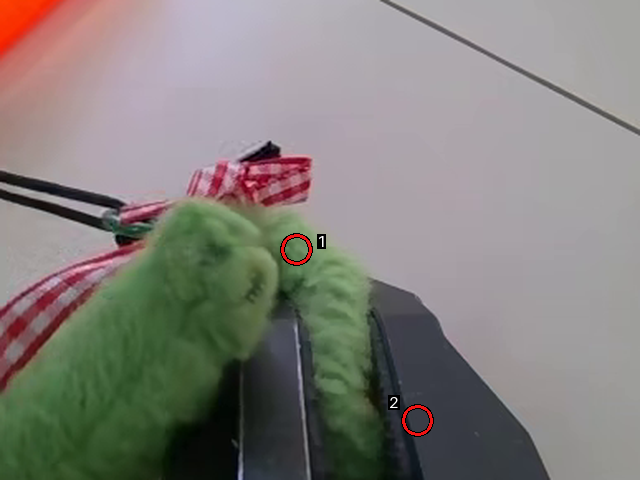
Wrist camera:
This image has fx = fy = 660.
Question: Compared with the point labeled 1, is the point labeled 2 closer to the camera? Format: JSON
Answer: {"result": true}

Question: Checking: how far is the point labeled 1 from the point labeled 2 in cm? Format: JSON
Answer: {"result_cm": 2.8}

